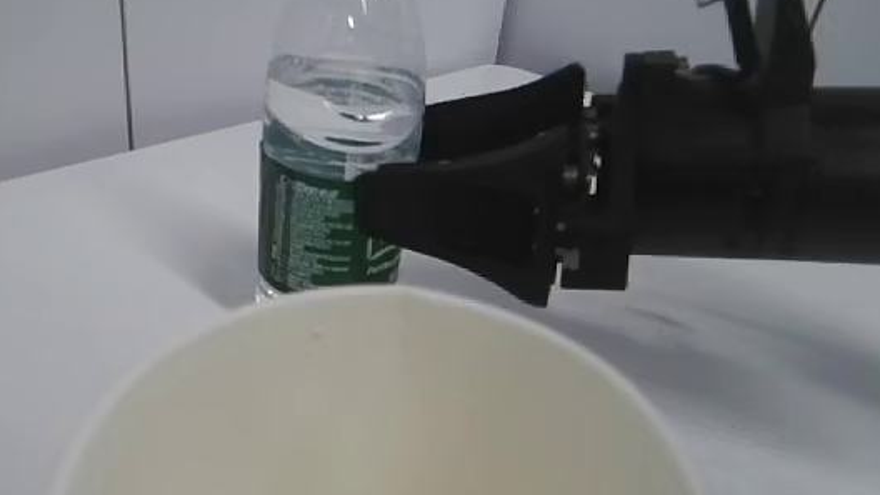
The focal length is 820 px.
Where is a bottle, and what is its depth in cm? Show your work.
Position in the image: (345, 84)
Endpoints: (262, 141), (419, 146)
Size in the image = sqrt((419 - 262)^2 + (146 - 141)^2) = 157 px
Physical size: about 5.4 cm
Distance from the camera = focal length * physical size / size in the image = 820 * 5.4 / 157 = 28.2 cm
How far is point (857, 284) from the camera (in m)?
0.439
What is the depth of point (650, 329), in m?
0.371
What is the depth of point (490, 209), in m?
0.267
